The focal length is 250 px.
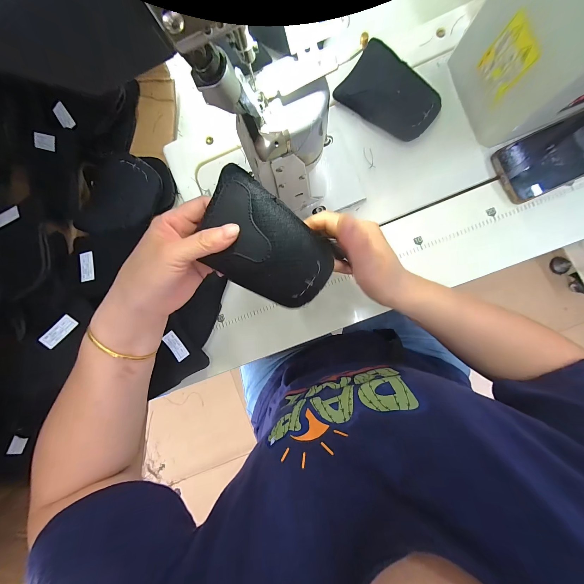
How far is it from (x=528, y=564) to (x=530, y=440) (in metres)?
0.072

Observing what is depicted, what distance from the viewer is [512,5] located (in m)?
0.232

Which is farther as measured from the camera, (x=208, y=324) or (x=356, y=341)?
(x=356, y=341)

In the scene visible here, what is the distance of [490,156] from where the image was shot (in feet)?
1.065

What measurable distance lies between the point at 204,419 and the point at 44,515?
3.234 ft

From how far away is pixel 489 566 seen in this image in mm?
123

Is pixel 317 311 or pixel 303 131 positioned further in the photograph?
pixel 317 311

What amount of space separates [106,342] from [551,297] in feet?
4.528

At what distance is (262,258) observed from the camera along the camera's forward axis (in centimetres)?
22.2

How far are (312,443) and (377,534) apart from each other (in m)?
0.065

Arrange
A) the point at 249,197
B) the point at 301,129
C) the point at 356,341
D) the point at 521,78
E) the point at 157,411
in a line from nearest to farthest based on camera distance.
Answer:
the point at 301,129 < the point at 249,197 < the point at 521,78 < the point at 356,341 < the point at 157,411

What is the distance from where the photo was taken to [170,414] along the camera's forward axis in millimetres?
1117

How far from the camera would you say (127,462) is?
0.861 ft

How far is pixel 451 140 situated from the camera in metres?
0.332

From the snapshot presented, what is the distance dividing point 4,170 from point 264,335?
1.565ft

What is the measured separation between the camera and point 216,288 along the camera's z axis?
0.350 metres

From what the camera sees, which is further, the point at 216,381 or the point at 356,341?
the point at 216,381

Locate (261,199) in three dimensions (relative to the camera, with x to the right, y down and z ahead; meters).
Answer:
(-0.026, -0.079, 0.211)

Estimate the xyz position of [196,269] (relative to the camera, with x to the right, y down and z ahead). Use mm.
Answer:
(-99, -23, 258)

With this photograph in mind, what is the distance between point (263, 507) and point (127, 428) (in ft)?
0.564

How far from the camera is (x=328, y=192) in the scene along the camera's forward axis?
338mm

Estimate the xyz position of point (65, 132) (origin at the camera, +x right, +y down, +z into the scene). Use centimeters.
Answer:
(-32.7, -23.0, 35.6)

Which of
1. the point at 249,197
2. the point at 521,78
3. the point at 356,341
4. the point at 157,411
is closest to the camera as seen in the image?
the point at 249,197
